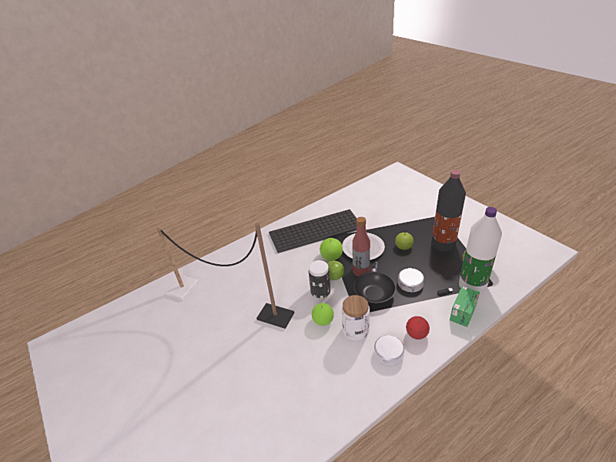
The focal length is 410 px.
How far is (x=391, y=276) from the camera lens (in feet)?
4.667

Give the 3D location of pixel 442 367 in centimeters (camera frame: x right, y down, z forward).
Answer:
(38.1, 38.8, 115.6)

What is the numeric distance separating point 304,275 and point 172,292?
0.468m

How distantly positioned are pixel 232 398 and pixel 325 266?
18.68 inches

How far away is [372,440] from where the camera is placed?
1760mm

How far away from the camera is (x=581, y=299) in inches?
88.57

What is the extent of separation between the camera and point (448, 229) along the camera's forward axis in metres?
1.429

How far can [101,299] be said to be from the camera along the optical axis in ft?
8.346

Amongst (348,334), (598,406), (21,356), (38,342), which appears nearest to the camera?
(348,334)

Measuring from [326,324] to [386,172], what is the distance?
0.954m

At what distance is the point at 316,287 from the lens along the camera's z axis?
133.1cm

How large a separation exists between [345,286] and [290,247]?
28.5 centimetres

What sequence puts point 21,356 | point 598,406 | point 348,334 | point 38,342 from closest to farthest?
1. point 348,334
2. point 38,342
3. point 598,406
4. point 21,356

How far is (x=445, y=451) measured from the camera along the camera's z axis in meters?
1.703

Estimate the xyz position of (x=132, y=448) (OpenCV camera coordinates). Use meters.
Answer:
(-0.446, 0.551, 1.033)

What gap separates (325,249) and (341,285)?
0.465 ft

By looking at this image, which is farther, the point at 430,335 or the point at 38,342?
the point at 38,342

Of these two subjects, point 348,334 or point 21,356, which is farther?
point 21,356

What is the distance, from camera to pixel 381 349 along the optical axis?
1.159m

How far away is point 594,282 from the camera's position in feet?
7.674

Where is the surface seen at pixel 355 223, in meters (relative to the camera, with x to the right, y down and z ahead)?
(0.190, -0.029, 1.638)

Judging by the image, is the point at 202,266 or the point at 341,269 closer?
the point at 341,269

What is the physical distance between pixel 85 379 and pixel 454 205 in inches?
50.01
